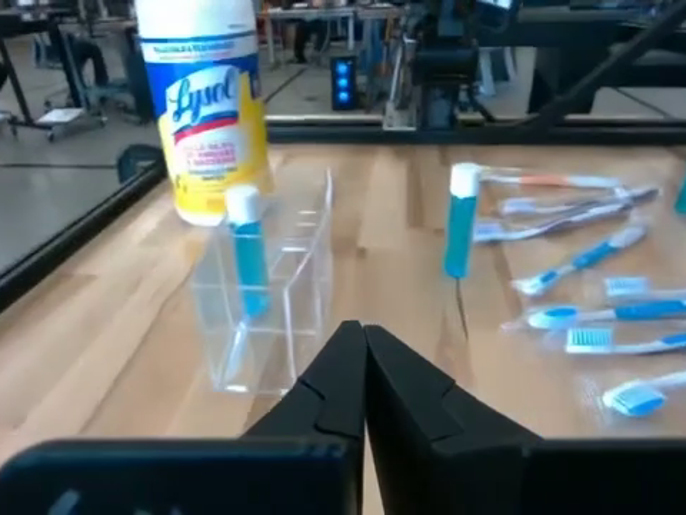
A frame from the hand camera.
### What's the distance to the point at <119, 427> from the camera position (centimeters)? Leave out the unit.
27

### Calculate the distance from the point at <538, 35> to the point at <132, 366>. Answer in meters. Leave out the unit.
1.08

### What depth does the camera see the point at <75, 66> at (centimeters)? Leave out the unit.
384

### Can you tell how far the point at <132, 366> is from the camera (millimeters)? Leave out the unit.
316

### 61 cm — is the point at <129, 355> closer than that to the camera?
yes

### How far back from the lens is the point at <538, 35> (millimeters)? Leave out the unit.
1036

